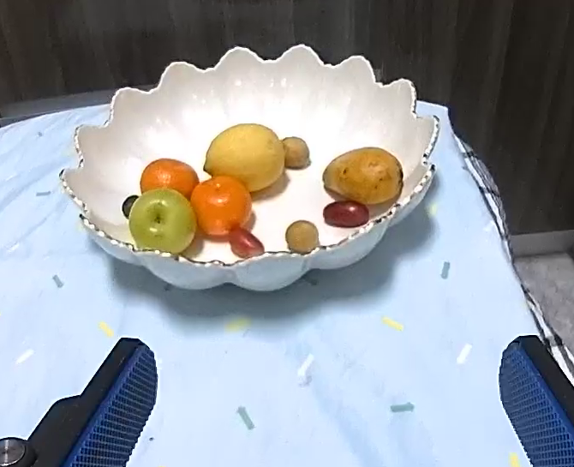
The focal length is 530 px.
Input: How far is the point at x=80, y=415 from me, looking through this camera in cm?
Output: 8.6 cm
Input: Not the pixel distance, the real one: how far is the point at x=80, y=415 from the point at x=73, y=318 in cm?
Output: 29.2 cm
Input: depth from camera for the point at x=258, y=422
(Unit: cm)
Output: 28.7 cm
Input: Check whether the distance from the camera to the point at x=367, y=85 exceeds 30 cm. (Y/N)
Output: Y
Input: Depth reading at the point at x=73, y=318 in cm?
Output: 35.3 cm
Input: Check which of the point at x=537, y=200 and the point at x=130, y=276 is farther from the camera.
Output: the point at x=537, y=200
